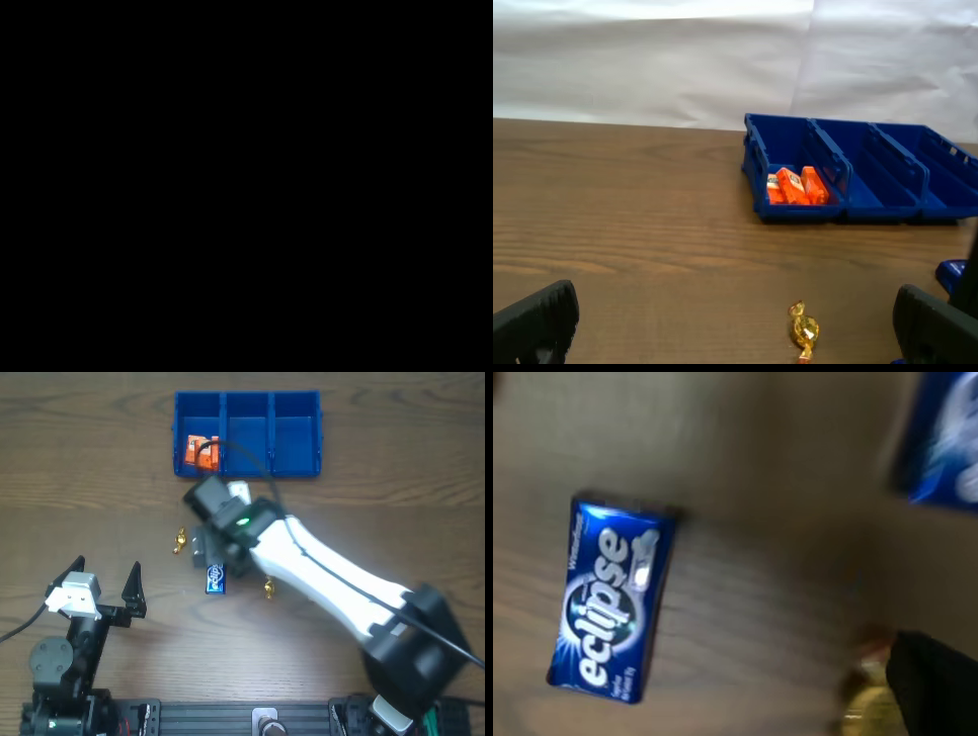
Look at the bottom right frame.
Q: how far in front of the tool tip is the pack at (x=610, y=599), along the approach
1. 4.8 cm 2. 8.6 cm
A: 2
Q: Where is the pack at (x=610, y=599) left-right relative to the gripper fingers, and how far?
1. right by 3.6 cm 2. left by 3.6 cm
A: 2
